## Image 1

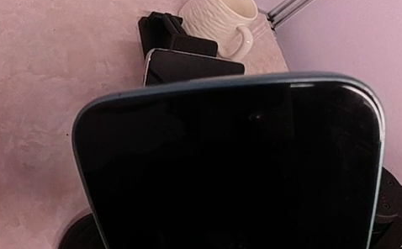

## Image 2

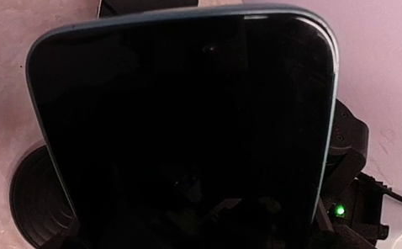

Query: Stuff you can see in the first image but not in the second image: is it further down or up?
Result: up
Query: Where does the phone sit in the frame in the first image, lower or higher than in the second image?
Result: lower
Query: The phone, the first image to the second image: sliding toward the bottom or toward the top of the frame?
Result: toward the top
